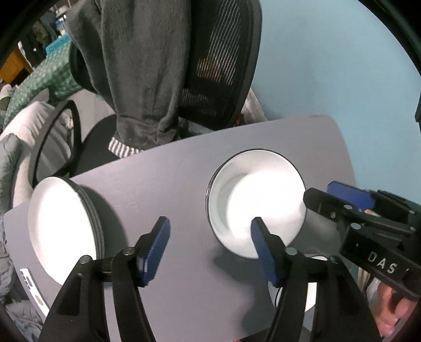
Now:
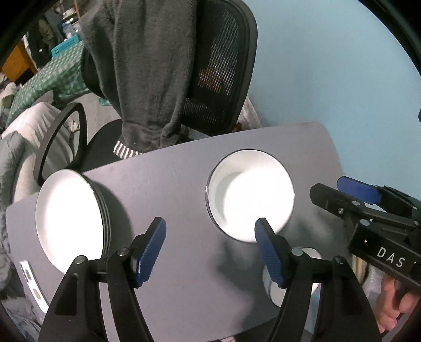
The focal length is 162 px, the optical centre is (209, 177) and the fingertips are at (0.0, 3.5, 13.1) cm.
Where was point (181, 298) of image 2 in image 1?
[182, 302]
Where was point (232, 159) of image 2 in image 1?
[238, 159]
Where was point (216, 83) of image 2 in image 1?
[216, 72]
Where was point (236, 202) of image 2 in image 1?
[242, 205]
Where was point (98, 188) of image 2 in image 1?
[87, 194]
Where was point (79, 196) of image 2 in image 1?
[67, 204]
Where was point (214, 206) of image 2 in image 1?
[215, 209]
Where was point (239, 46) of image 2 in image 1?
[241, 29]
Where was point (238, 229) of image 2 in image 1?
[243, 232]
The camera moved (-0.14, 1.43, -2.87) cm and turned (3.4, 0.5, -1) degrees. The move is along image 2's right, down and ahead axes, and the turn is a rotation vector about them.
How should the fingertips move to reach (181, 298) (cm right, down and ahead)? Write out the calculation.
In image 1: (182, 302)
Lens distortion: too large to triangulate
Estimated depth: about 20.4 cm
Right of the camera: about -4.6 cm
Down from the camera: about 19.7 cm
Offset = (right, down, depth) - fingertips = (-4.6, 19.7, 20.4) - (0.0, 3.5, 13.1) = (-4.6, 16.2, 7.3) cm
Would closing now pinch that exact spot? no
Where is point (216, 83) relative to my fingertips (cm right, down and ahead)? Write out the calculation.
In image 1: (216, 72)
Lens distortion: too large to triangulate
Estimated depth: about 26.0 cm
Right of the camera: about 1.3 cm
Down from the camera: about -17.2 cm
Offset = (right, down, depth) - fingertips = (1.3, -17.2, 26.0) - (0.0, 3.5, 13.1) = (1.3, -20.7, 12.9) cm
Would closing now pinch that exact spot? no
